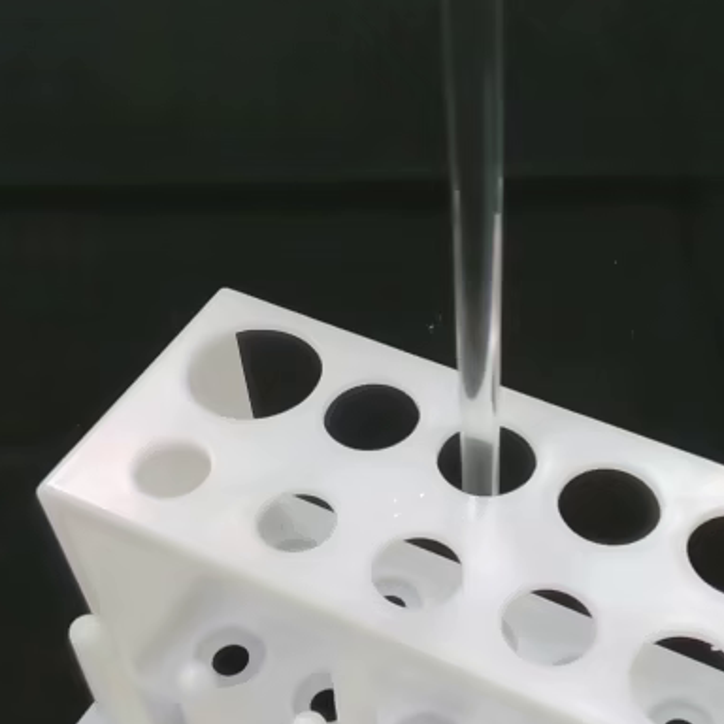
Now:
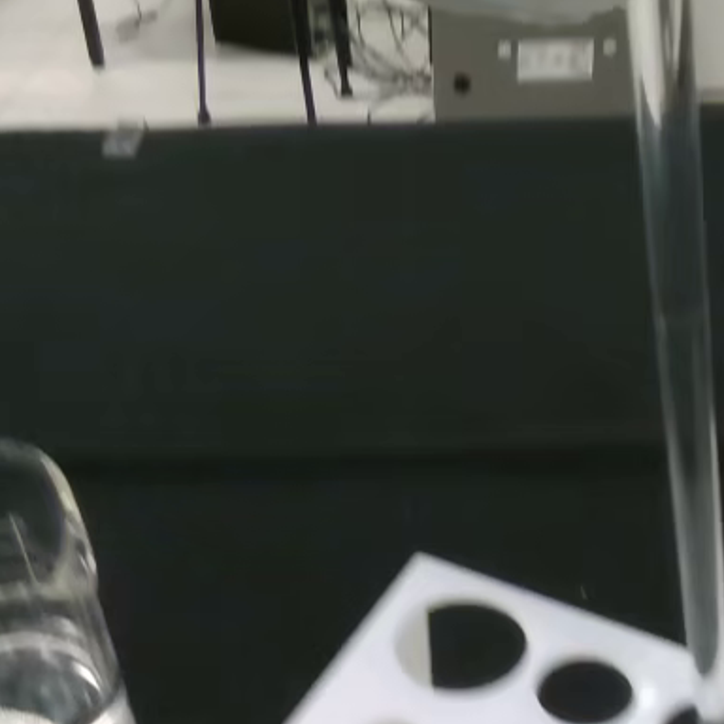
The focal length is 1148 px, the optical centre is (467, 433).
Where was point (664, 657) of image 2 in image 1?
[449, 385]
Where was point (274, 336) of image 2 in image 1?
[127, 55]
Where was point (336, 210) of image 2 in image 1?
out of view
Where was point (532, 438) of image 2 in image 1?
[393, 170]
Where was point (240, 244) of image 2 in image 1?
out of view
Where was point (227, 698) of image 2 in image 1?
[64, 426]
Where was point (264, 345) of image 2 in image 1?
[116, 65]
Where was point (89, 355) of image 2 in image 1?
out of view
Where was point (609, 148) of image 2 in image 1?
out of view
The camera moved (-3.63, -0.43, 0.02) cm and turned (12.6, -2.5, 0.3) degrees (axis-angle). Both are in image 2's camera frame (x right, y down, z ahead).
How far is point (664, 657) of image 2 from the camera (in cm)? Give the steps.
In image 1: (449, 385)
Lens distortion: small
Corrected for the turn = (449, 385) rotated by (-12.6, 2.5, -0.3) degrees = (500, 640)
Shift in x = 500 - 664 = -164 px
Pixels from centre = 500 - 467 = 33 px
Depth = (focal length * move right - pixels from centre * move ahead) / shift = (1148 * (-3.63) - 33 * 0.02) / (-164) = (-4167.24 - 0.66) / (-164) = -4167.9 / (-164) = 25.4 cm
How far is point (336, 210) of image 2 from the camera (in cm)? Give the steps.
In image 1: out of view, so can't triangulate
Depth: about 63.4 cm
